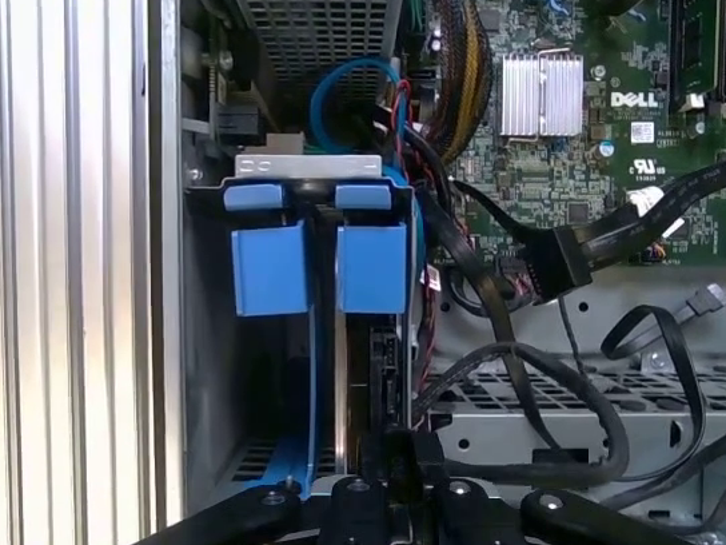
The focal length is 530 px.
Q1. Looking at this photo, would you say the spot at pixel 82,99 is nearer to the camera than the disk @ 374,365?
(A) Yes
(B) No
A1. B

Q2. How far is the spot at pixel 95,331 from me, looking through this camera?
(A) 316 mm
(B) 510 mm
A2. A

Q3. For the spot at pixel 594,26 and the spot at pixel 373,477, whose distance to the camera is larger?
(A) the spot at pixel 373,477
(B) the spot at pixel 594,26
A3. B

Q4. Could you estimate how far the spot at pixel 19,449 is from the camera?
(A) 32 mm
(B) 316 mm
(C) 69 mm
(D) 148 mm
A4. B

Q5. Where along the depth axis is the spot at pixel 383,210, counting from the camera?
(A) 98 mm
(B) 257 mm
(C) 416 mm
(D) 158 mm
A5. D

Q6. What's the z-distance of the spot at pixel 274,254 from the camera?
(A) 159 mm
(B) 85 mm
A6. A

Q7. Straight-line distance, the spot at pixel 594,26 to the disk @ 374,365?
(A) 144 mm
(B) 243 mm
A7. B

